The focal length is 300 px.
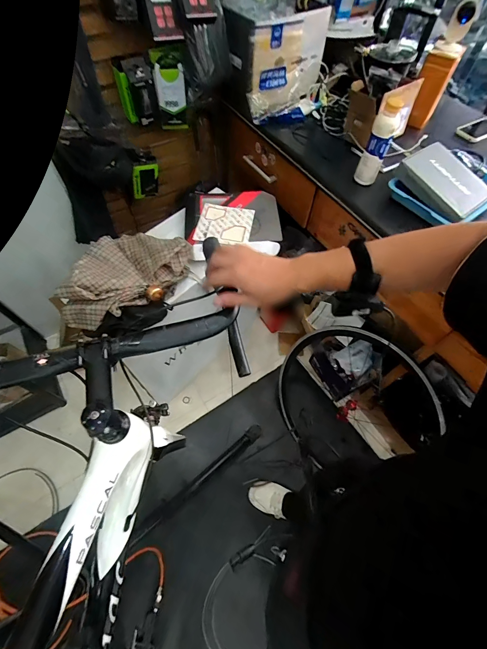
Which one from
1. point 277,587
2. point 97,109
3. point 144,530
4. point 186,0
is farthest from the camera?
point 144,530

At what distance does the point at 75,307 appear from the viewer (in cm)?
74.4

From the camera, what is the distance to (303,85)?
1047 mm

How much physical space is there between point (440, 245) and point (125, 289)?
673mm

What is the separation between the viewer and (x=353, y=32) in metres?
1.092

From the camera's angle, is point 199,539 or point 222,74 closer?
point 222,74

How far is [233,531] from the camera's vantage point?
125.7 centimetres

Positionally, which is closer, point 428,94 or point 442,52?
point 442,52

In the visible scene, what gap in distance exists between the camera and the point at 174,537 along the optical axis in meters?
1.189

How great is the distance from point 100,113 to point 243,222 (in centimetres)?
64.0

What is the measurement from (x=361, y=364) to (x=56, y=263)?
1.393 meters

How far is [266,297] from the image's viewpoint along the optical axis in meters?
0.428

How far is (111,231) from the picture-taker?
1.249 meters

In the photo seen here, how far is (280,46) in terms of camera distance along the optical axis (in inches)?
37.04

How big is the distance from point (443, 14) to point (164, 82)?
1.897 metres

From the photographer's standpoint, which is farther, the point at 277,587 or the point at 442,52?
the point at 442,52

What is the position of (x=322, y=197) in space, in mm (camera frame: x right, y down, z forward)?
(254, -410, 948)

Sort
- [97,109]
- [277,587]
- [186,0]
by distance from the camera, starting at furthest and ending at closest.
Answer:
[97,109]
[186,0]
[277,587]

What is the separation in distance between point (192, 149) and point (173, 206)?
0.285m

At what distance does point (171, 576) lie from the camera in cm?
114.1

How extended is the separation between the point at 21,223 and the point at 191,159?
2.517 ft

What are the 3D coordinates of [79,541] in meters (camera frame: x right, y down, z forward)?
(-0.196, 0.260, 0.366)

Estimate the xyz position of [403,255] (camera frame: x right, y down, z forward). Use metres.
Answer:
(0.202, -0.088, 0.374)
